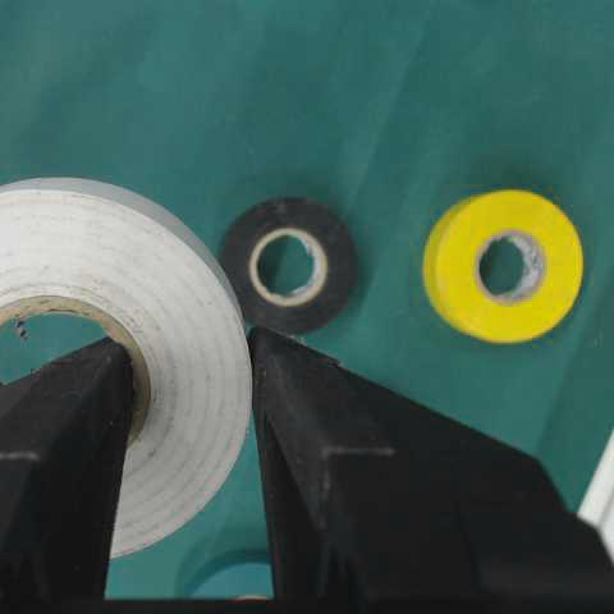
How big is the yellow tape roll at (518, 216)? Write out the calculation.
Actual span ≈ 7.4 cm
Edges: (424, 266), (582, 266)
Apparent span = 582 - 424 = 158 px
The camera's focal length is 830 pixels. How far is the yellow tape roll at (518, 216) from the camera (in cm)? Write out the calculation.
Depth = focal length × actual span / apparent span = 830 × 7.4 / 158 = 38.9 cm
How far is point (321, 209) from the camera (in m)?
0.383
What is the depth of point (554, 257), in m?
0.392
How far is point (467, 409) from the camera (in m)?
0.425
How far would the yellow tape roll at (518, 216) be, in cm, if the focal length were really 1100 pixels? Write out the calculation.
Depth = focal length × actual span / apparent span = 1100 × 7.4 / 158 = 51.5 cm
